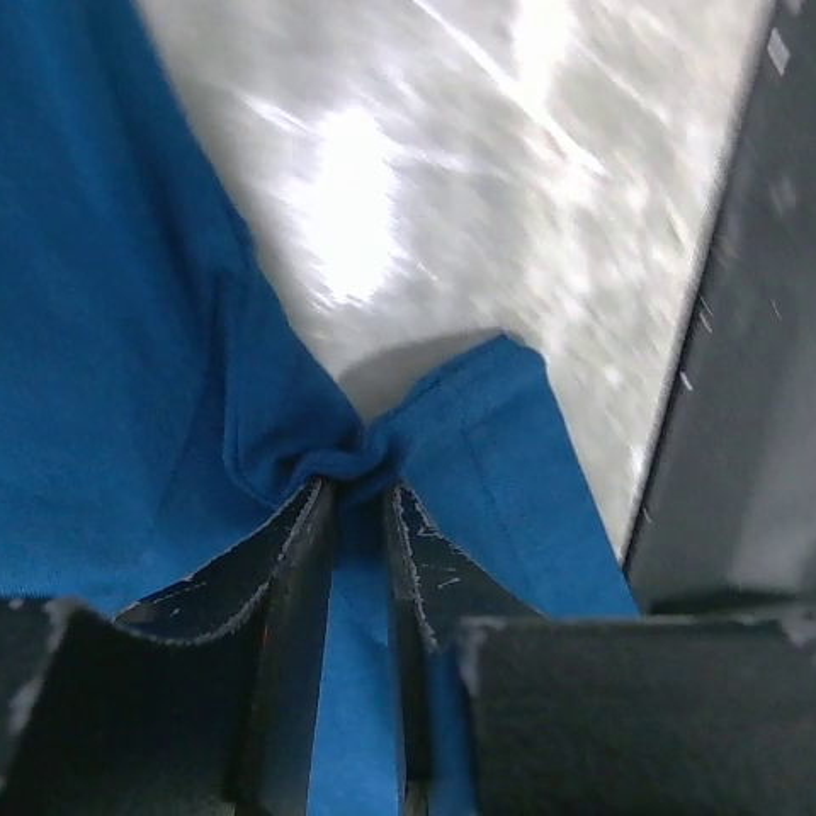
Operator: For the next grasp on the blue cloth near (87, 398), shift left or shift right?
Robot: left
